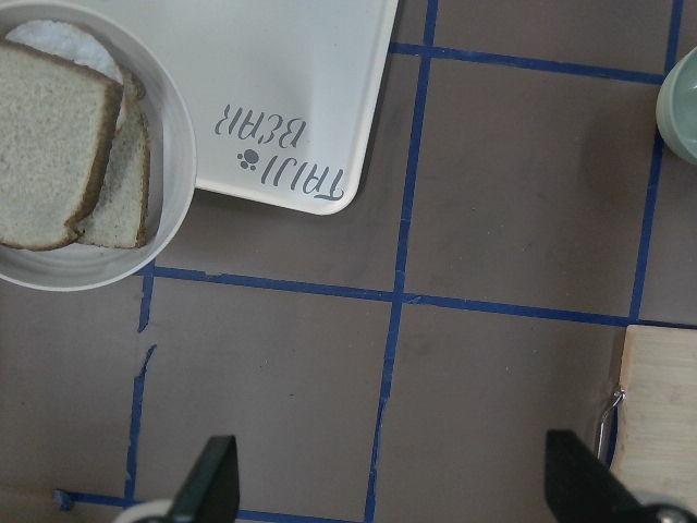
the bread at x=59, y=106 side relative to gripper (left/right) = left
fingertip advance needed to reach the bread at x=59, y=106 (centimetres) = 16.3
